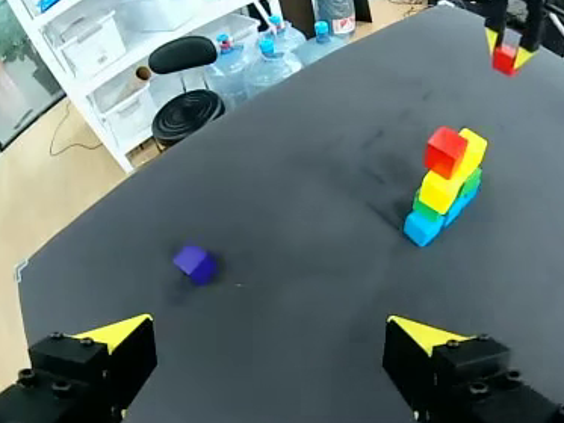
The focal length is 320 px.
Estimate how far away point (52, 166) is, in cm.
185.5
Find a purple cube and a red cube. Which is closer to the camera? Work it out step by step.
Purple cube: pixel (194, 259), depth ~ 33.4 cm
Red cube: pixel (445, 145), depth ~ 24.1 cm
Compare the depths: 24.1 < 33.4
Closer: red cube
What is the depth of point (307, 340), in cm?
28.8
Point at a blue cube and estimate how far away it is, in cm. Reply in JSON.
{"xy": [422, 228], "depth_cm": 29.9}
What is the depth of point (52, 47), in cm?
105.7
